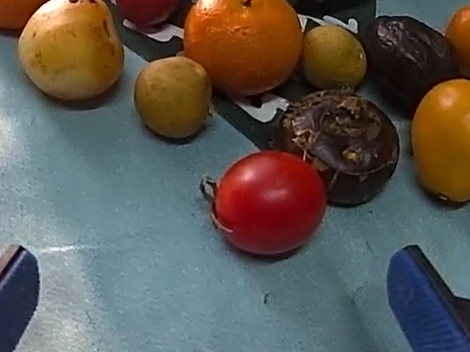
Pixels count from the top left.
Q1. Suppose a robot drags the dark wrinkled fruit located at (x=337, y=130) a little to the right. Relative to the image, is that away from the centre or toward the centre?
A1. away from the centre

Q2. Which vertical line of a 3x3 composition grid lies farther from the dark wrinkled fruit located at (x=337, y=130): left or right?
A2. left

